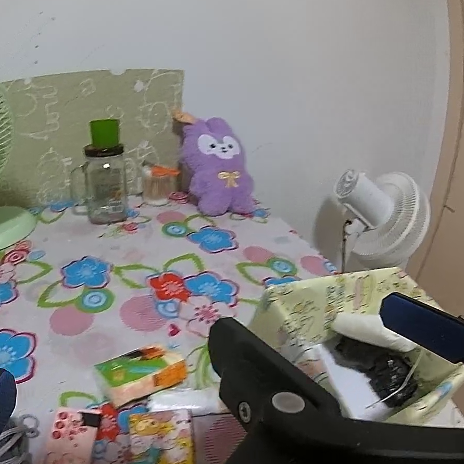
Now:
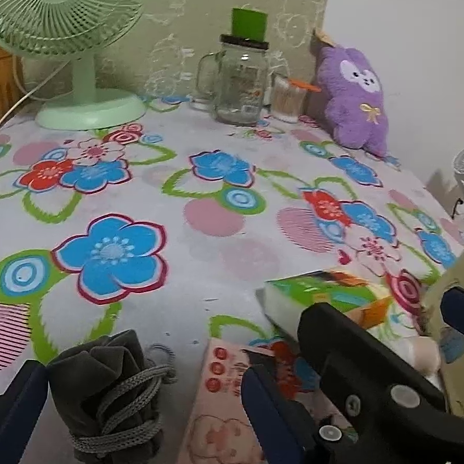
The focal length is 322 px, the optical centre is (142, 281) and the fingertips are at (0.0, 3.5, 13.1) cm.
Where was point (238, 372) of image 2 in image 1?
[73, 425]
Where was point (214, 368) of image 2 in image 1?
[58, 425]
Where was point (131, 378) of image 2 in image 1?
[4, 432]
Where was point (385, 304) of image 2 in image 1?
[179, 366]
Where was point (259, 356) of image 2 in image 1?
[90, 415]
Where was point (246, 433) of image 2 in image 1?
[76, 461]
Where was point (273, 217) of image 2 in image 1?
[117, 310]
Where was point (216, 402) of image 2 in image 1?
[58, 444]
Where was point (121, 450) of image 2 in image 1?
out of view
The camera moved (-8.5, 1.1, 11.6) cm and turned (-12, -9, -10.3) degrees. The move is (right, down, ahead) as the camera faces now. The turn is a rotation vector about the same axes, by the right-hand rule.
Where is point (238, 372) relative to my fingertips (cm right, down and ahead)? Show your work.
In image 1: (73, 425)
Lens distortion: too large to triangulate
Estimated depth ≈ 16.1 cm
Right of the camera ≈ 5.1 cm
Down from the camera ≈ 4.8 cm
Offset = (right, down, depth) − fingertips = (5.1, 4.8, 16.1) − (0.0, 3.5, 13.1) = (5.1, 1.3, 3.0) cm
Would closing now pinch that exact spot? no
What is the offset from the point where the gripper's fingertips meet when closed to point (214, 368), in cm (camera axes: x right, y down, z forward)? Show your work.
In image 1: (58, 425)
Lens distortion: too large to triangulate
Estimated depth ≈ 16.2 cm
Right of the camera ≈ 3.8 cm
Down from the camera ≈ 4.6 cm
Offset = (right, down, depth) − fingertips = (3.8, 4.6, 16.2) − (0.0, 3.5, 13.1) = (3.8, 1.1, 3.1) cm
Would closing now pinch that exact spot? no
